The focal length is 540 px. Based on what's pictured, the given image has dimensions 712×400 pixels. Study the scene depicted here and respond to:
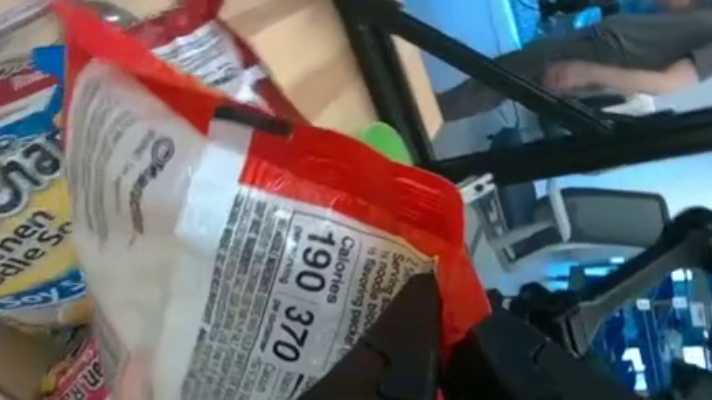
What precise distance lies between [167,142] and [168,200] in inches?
0.47

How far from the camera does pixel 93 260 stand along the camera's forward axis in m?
0.117

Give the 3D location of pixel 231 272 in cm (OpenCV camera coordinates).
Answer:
(-2.5, 1.4, 10.8)

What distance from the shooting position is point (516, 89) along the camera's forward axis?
531 millimetres

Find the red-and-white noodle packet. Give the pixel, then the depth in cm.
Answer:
(226, 265), 10.8 cm

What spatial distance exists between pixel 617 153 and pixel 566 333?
24.4 centimetres

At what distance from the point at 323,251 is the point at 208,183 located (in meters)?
0.027

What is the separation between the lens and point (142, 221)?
0.370ft

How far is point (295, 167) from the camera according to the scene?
0.355 ft

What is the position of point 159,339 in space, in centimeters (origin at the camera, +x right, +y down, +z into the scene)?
(-4.0, 2.9, 11.1)

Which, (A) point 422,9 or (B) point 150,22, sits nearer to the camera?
(B) point 150,22

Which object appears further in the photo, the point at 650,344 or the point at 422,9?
the point at 650,344

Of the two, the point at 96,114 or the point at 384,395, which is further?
the point at 96,114

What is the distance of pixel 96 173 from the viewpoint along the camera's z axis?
4.58 inches

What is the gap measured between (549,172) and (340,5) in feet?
0.928

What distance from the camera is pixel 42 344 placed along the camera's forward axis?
269 mm

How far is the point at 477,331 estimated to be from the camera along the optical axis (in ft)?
0.249

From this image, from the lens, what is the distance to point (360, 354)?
0.228 feet
